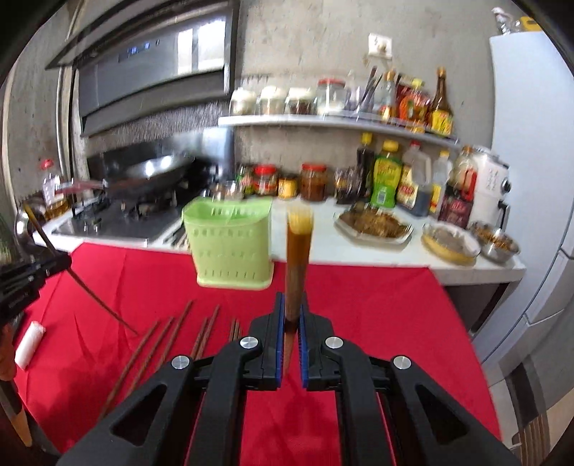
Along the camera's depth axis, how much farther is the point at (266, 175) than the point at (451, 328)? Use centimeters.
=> ~45.5 centimetres
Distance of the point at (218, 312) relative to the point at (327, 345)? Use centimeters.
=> ~29.2 centimetres
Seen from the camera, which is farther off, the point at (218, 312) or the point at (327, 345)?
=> the point at (218, 312)
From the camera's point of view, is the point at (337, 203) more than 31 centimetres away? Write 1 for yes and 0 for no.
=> 1
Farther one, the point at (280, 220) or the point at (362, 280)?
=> the point at (280, 220)
